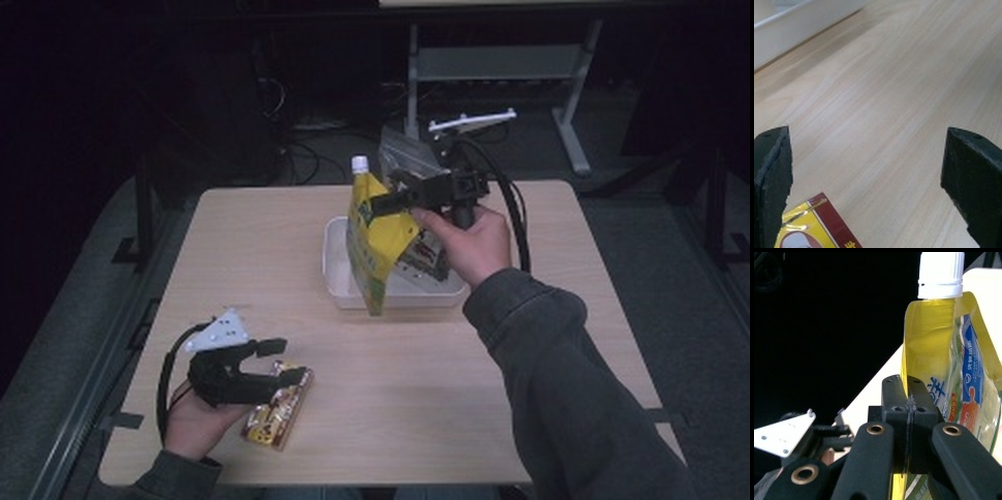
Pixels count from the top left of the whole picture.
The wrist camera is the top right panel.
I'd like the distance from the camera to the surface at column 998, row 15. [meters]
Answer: 0.423 m
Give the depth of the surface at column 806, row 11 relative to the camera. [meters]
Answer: 0.250 m
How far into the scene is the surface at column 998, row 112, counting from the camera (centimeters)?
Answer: 29.2 cm
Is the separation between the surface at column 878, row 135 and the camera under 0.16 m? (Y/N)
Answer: N
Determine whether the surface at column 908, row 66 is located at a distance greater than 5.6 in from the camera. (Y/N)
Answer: Y
